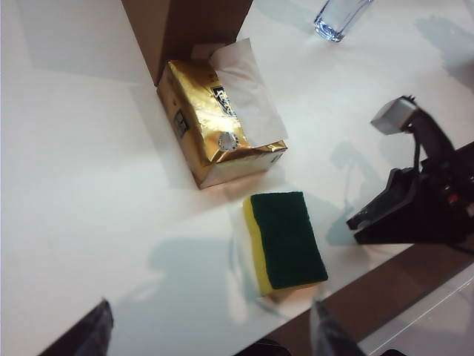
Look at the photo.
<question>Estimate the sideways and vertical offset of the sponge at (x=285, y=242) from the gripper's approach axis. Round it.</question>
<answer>Right by 5 cm, then down by 15 cm.</answer>
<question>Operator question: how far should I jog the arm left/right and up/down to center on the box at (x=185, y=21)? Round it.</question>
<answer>Left by 5 cm, then up by 5 cm.</answer>
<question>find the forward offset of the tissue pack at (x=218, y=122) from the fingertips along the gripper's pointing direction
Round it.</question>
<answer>27 cm.</answer>
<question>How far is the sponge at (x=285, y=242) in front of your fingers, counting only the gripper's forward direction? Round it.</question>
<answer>22 cm.</answer>
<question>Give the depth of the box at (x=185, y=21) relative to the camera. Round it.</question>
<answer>34 cm.</answer>
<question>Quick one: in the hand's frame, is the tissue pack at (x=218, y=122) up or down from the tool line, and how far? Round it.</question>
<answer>Down by 4 cm.</answer>
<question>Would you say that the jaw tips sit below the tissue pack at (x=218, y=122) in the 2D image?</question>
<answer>Yes.</answer>
